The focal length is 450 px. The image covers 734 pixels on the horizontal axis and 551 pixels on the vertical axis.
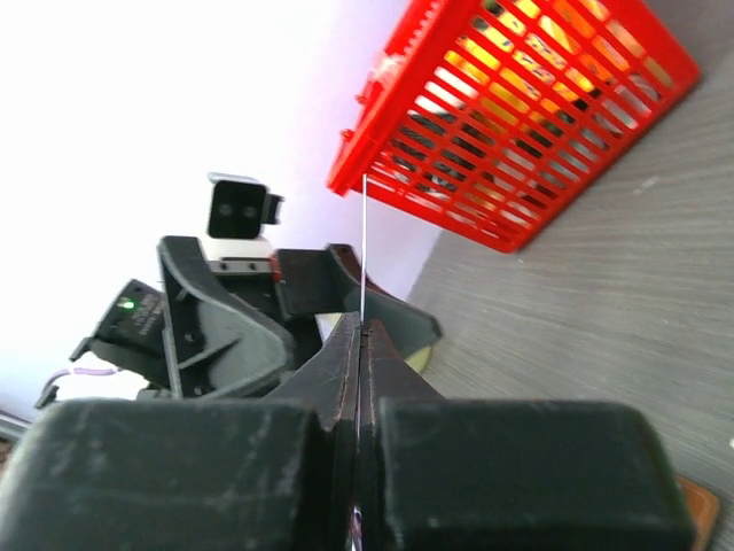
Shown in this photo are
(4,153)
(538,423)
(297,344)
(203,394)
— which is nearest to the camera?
(538,423)

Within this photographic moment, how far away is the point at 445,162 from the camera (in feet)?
1.49

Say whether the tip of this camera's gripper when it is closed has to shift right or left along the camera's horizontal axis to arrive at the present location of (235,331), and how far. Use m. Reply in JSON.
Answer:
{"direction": "left", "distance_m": 0.061}

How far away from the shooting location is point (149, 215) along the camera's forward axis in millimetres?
756

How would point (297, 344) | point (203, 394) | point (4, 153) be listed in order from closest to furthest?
point (203, 394) < point (297, 344) < point (4, 153)

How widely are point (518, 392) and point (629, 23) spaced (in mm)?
330

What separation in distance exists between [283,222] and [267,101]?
21.2 centimetres

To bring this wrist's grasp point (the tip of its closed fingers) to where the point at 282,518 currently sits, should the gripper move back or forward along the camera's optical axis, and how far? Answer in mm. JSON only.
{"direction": "back", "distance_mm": 117}

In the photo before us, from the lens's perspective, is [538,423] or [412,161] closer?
[538,423]

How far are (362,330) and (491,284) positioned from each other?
0.46 metres

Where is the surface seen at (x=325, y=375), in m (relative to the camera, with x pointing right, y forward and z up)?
(-0.009, 0.094, -0.021)

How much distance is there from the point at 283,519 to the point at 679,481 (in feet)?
1.01

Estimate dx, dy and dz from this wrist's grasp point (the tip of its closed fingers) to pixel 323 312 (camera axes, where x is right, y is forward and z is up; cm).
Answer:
(-2.7, 15.4, -0.7)

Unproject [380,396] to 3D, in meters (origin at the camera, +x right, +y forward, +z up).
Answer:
(0.002, 0.083, -0.022)

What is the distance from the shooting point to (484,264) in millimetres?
601

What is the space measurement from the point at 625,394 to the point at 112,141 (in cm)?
78.9

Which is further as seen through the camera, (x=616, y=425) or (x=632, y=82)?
(x=632, y=82)

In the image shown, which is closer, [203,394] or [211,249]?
[203,394]

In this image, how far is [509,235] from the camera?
20.40 inches

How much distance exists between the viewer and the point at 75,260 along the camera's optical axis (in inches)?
28.98

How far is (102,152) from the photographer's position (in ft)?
2.38

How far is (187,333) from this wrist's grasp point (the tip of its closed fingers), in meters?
0.13

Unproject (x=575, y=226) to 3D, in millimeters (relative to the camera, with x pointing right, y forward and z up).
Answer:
(214, 464, 50)

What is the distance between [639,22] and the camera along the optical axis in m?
0.37

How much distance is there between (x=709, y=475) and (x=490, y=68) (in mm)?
336

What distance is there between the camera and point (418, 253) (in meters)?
0.87

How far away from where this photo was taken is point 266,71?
780 mm
